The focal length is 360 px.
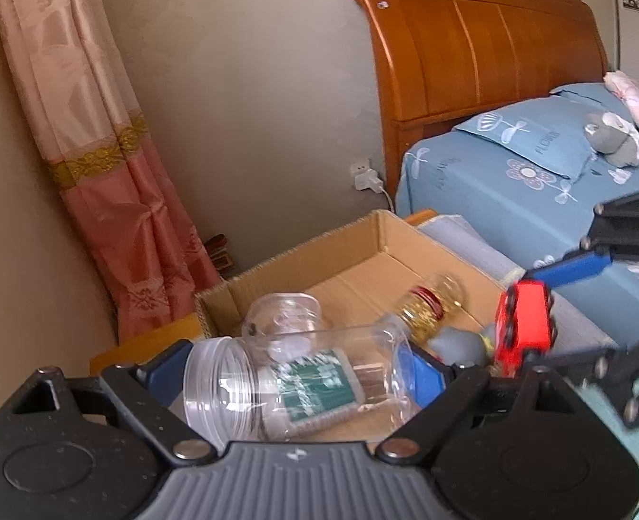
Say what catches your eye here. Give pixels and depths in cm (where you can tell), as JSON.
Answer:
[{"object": "clear jar", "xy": [295, 384]}, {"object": "small grey soft toy", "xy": [612, 138]}, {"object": "blue flowered sheet", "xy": [490, 198], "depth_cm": 77.0}, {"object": "pink curtain", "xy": [109, 189], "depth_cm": 58.0}, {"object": "beige wall", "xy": [243, 83], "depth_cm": 90.8}, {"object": "blue pillow", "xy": [533, 136], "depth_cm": 84.1}]

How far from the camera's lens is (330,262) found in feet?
1.418

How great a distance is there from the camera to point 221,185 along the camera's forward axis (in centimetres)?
103.8

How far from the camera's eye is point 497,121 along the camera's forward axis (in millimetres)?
922

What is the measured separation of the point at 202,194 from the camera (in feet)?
3.358

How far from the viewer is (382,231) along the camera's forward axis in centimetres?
45.0

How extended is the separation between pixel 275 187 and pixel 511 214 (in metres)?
0.720

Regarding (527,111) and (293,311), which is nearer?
(293,311)

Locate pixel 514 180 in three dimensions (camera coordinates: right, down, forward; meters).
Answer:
(0.505, -0.203, 0.800)

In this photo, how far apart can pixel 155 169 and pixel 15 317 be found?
463 millimetres

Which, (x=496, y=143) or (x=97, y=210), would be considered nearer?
(x=97, y=210)

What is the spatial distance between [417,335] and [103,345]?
0.589m

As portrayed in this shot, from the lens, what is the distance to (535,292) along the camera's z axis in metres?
0.184

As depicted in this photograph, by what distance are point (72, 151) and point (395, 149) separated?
0.888m

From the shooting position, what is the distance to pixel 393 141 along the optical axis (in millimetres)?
1037

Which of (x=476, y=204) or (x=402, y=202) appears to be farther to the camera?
(x=402, y=202)

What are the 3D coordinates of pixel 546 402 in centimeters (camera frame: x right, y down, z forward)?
(6.3, 3.8, 7.7)

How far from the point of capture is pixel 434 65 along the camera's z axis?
93.7 cm
